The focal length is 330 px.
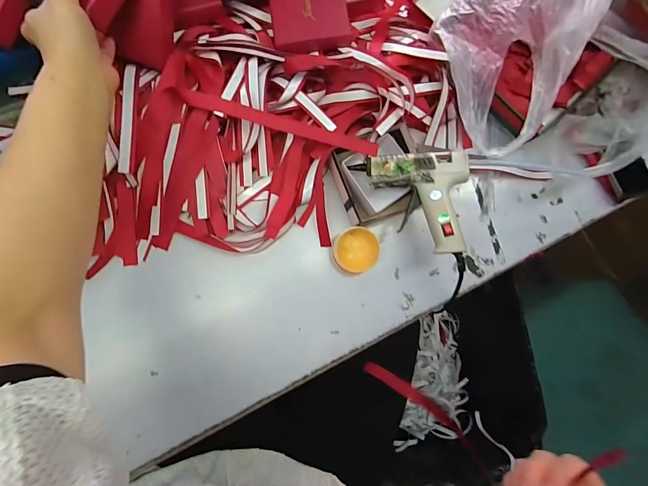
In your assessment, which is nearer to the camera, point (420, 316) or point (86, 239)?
point (86, 239)

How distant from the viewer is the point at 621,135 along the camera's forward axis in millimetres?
405

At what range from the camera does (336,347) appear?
1.280 ft

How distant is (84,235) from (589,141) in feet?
1.88

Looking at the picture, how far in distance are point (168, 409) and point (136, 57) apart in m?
0.39

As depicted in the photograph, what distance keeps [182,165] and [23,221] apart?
191 mm

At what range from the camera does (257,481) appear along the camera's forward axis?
0.37 m

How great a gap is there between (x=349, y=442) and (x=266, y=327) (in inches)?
8.48

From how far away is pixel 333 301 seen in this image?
1.311 ft

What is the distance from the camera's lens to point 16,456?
14.5 cm

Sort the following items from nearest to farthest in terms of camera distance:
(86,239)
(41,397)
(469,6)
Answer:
(41,397) < (86,239) < (469,6)

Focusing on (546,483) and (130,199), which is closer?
(546,483)

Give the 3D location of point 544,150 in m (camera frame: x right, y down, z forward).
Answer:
(0.283, -0.120, 0.431)

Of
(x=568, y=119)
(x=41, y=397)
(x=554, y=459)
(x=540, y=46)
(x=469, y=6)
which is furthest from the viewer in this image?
(x=568, y=119)

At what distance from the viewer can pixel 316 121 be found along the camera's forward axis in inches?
15.17

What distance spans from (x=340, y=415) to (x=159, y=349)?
26.6cm

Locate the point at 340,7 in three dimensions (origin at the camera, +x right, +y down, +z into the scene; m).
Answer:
(0.019, -0.277, 0.382)

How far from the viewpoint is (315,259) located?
0.40 m

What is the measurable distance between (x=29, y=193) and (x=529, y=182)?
53.2 cm

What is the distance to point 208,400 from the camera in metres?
0.37

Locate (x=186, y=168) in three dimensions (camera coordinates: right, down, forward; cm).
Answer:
(-15.8, -8.5, 37.1)

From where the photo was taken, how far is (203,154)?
1.207 ft

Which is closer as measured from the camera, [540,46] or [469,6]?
[540,46]
